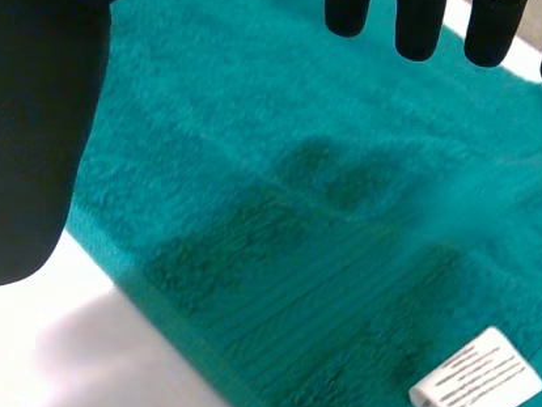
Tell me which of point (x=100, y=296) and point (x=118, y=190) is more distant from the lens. Point (x=118, y=190)
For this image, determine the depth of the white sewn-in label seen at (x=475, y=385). 15.3 cm
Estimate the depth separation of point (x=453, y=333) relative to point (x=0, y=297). 3.7 cm
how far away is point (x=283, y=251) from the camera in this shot 18.3 cm
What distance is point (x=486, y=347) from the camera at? 16.7 cm
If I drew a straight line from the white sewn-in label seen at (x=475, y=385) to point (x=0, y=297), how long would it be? 14.1 cm
